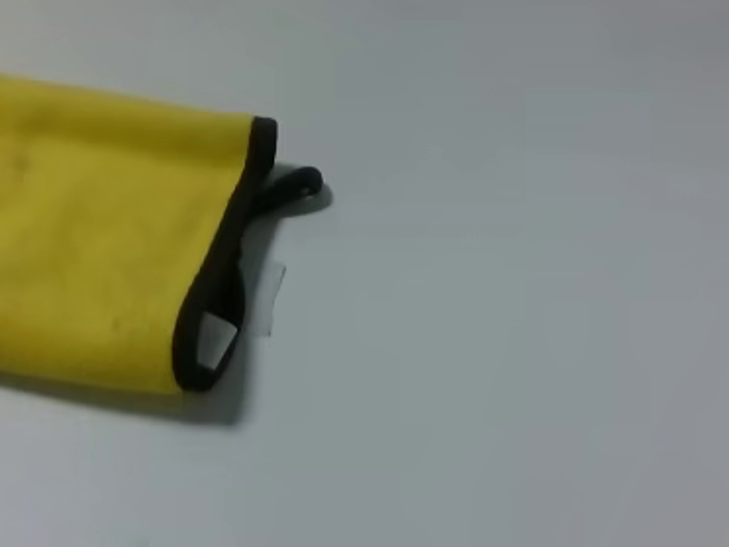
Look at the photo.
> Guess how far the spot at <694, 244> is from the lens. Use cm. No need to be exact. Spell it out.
Fifty-three centimetres
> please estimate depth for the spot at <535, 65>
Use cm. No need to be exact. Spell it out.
Sixty-one centimetres
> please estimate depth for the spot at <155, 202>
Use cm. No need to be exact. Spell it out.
Fifty-one centimetres
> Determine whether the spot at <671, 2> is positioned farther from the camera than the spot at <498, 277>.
Yep
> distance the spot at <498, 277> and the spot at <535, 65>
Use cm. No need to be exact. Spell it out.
Fourteen centimetres
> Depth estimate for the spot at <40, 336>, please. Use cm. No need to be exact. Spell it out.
Forty-six centimetres
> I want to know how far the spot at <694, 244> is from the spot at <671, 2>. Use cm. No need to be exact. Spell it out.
Seventeen centimetres
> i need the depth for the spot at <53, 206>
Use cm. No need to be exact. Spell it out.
Fifty-one centimetres
